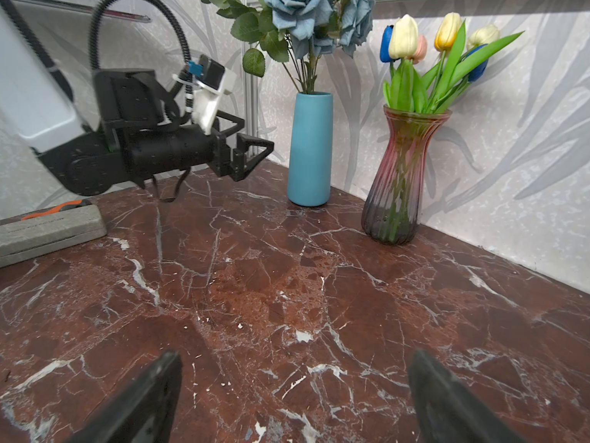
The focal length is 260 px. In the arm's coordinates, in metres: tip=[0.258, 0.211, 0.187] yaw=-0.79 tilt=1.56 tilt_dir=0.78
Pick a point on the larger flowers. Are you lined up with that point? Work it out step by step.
Larger flowers: pixel (304, 4)
Where the gripper would land if lowered straight down: below the image
Offset right in the image ≈ 0.012 m
Offset up in the image ≈ 0.386 m
Image right, in the arm's axes = (cos(yaw), sin(yaw)) = (cos(-0.79), sin(-0.79)) = (0.704, -0.710)
Image up, in the arm's axes = (-sin(yaw), cos(yaw)) = (0.710, 0.704)
Move = offset right × image right + offset up × image up = 0.012 × (0.704, -0.710) + 0.386 × (0.710, 0.704) = (0.283, 0.263) m
Target = tip + move = (0.258, 0.211) + (0.283, 0.263) = (0.541, 0.474) m
Distance to move = √(0.283² + 0.263²) = 0.386 m
Lined up (within 0.02 m)? 0.386 ≥ 0.02, so no
